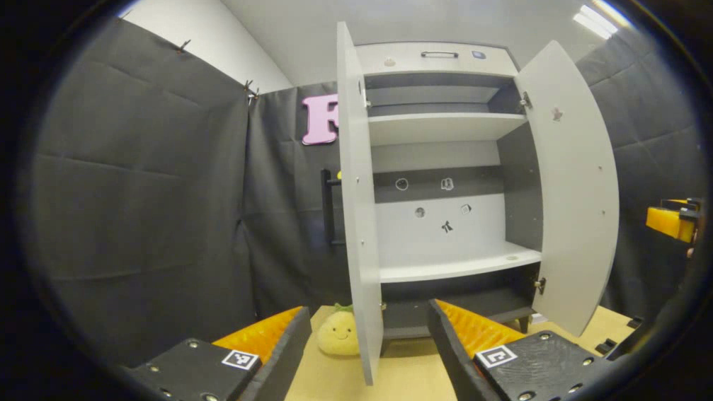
The estimated depth of point (263,242) from the camera is 1052 millimeters.
The z-distance from the camera to point (286,275) is 1060 millimeters.
In terms of distance to the camera, between point (189,305) and point (256,60) the larger belongs to point (256,60).
